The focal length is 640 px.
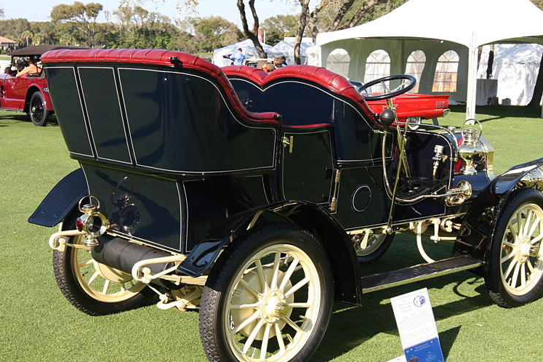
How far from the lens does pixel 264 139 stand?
3075 millimetres

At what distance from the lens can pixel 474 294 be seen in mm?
4511

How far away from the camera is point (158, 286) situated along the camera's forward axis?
418 centimetres

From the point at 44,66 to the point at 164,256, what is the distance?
3.68 feet

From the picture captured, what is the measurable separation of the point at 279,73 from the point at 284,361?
1.59m

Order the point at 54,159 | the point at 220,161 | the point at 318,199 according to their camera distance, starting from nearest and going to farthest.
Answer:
the point at 220,161
the point at 318,199
the point at 54,159

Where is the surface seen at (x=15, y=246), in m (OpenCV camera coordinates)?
(-2.14, 0.54, 5.45)

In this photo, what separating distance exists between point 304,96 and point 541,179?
194 centimetres

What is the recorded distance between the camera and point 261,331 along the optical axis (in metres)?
3.43

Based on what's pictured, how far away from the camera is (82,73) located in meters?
3.02

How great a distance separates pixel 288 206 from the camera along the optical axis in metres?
3.22

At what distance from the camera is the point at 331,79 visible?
3472 mm

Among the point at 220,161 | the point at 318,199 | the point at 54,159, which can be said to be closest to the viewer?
the point at 220,161

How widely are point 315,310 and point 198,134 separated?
109cm

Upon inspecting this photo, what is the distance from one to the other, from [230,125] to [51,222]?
1.34 meters

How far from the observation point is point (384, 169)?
3751 millimetres

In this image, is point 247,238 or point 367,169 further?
point 367,169

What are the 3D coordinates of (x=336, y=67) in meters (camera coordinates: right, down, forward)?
(2.67, -4.64, 26.09)

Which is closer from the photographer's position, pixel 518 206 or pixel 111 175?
pixel 111 175

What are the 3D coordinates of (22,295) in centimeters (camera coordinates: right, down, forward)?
(-165, 76, 432)

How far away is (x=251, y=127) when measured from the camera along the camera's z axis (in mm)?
2979

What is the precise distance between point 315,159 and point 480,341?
4.73 feet
